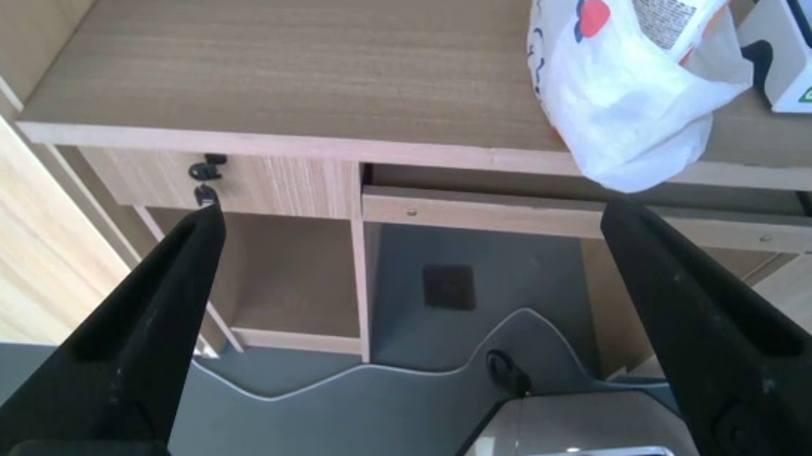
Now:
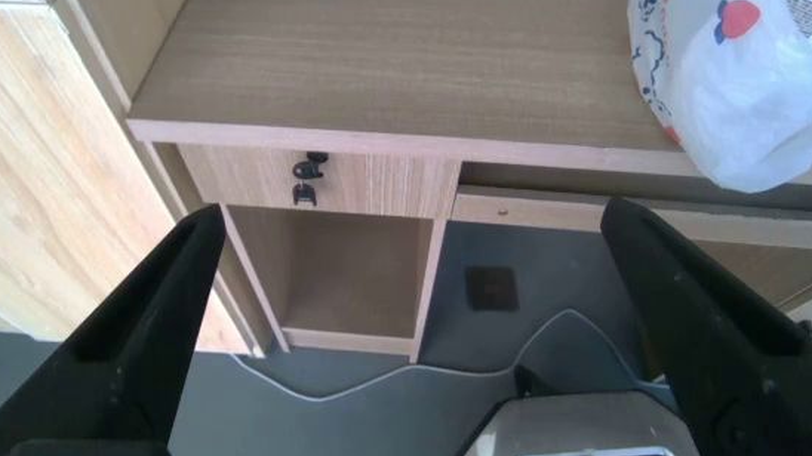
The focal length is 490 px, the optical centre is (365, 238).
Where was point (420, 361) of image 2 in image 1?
[373, 361]
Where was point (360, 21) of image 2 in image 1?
[266, 21]
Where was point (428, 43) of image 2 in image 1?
[330, 43]
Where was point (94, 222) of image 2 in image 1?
[14, 224]
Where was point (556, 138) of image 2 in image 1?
[442, 138]
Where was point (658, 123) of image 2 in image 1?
[548, 123]
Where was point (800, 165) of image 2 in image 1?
[677, 164]
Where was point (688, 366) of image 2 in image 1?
on the gripper
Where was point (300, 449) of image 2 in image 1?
[249, 449]
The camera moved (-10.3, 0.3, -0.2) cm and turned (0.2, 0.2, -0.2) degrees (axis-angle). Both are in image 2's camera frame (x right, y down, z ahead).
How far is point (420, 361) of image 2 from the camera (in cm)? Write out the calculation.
In image 1: (373, 361)
Lens distortion: small
Without the rotation = (373, 361) rotated by (-0.2, -0.2, 0.2) degrees = (371, 363)
Disparity in x = 371 - 420 = -49 px
Pixels from centre = 371 - 365 = 6 px
Depth = (focal length * move right - pixels from centre * move ahead) / disparity = (490 * (-10.3) - 6 * (-0.2)) / (-49) = (-5047 - (-1.2)) / (-49) = -5045.8 / (-49) = 103.0 cm
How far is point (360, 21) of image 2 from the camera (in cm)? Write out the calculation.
In image 1: (266, 21)
Lens distortion: small
Without the rotation = (266, 21) rotated by (-0.2, -0.2, 0.2) degrees = (265, 23)
Disparity in x = 265 - 360 = -95 px
Pixels from centre = 265 - 365 = -100 px
Depth = (focal length * move right - pixels from centre * move ahead) / disparity = (490 * (-10.3) - (-100) * (-0.2)) / (-95) = (-5047 - 20) / (-95) = -5067 / (-95) = 53.3 cm
